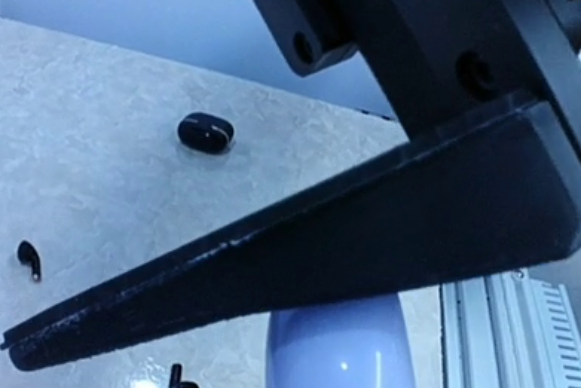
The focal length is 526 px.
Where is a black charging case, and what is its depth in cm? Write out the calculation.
Pixel: (206, 131)
Edges: (179, 125), (232, 141)
Size in the image = sqrt((232 - 179)**2 + (141 - 125)**2) = 55 px
True size ~ 5.5 cm
Depth = focal length * true size / size in the image = 526 * 5.5 / 55 = 52.6 cm
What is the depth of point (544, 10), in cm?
6.2
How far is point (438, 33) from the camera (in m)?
0.070
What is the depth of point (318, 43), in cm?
9.4
